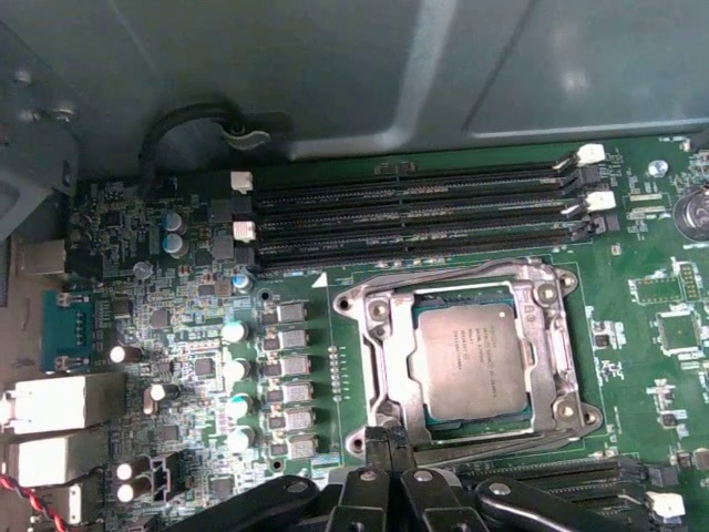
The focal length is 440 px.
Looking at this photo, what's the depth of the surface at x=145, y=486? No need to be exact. approx. 16 cm
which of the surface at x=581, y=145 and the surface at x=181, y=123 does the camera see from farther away the surface at x=581, y=145
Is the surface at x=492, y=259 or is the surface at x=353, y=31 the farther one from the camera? the surface at x=492, y=259
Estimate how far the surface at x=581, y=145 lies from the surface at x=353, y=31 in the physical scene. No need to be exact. approx. 13 cm
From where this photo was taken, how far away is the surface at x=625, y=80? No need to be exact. approx. 16 cm
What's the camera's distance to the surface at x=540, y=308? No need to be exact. approx. 18 cm
